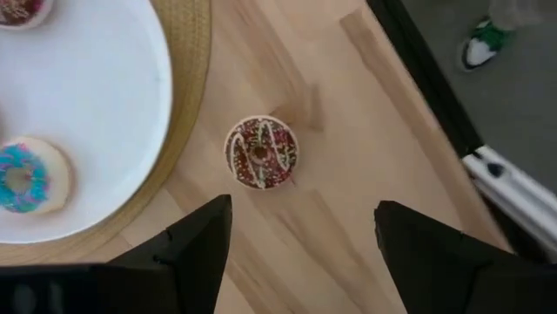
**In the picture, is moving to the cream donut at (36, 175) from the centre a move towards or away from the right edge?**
Away from

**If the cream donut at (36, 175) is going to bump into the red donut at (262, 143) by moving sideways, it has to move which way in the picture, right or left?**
Right

